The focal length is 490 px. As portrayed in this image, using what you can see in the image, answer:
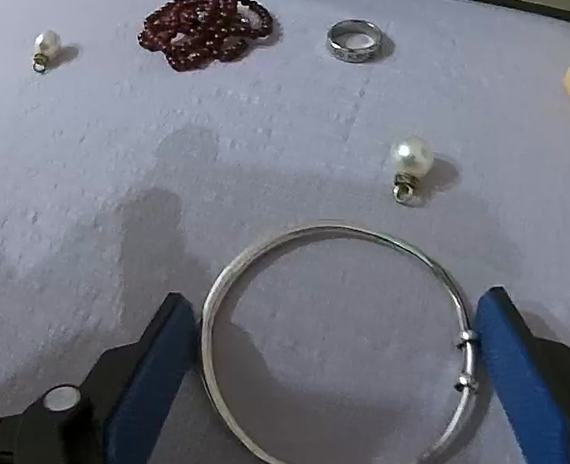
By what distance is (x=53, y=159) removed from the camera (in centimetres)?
16.5

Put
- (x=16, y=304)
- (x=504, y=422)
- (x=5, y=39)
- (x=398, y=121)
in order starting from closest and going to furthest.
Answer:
(x=504, y=422) < (x=16, y=304) < (x=398, y=121) < (x=5, y=39)

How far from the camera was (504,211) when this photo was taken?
0.447 ft

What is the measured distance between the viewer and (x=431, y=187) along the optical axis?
0.143m

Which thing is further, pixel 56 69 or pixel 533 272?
pixel 56 69

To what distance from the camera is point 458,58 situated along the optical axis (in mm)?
172

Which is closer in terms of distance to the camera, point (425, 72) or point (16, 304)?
point (16, 304)

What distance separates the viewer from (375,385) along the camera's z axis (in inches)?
4.56

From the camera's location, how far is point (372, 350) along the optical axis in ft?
0.395

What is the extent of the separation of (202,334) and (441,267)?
2.64 inches

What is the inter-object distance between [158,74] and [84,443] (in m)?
0.150

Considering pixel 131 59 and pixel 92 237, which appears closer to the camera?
pixel 92 237

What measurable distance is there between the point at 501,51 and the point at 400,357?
0.131m

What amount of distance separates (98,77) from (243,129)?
7.4 centimetres

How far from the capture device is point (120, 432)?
7.3cm

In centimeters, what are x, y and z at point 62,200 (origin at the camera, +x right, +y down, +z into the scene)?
(-7.7, -0.9, 15.5)

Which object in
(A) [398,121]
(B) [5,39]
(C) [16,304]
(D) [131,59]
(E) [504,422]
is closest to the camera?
(E) [504,422]

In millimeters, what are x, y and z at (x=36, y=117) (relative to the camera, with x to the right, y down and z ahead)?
(-104, -44, 178)

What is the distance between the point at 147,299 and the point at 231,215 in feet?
0.116

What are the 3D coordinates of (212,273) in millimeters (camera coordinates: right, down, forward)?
(-20, 12, 136)

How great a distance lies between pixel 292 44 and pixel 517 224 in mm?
111

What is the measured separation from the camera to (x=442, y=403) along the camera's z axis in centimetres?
11.1

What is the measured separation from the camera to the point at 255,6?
195 millimetres
